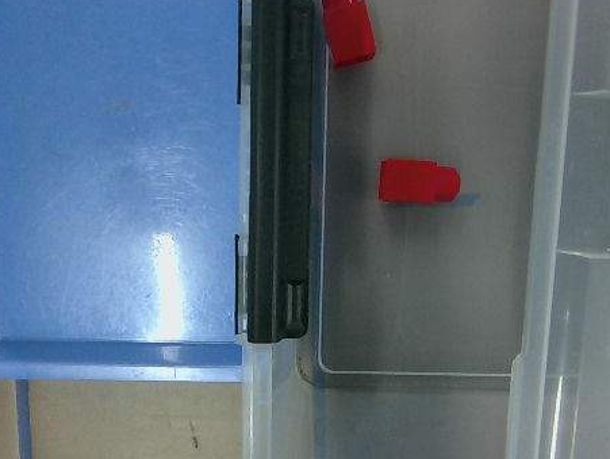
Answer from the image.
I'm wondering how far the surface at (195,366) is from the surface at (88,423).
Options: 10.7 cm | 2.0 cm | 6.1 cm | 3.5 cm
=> 10.7 cm
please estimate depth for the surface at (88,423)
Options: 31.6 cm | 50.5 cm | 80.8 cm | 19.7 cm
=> 50.5 cm
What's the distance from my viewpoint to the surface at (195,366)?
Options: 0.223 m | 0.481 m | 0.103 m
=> 0.481 m
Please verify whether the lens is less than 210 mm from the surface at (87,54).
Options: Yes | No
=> No
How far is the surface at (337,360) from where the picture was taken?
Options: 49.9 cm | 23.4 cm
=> 49.9 cm
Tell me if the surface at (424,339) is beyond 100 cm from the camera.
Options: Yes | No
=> No
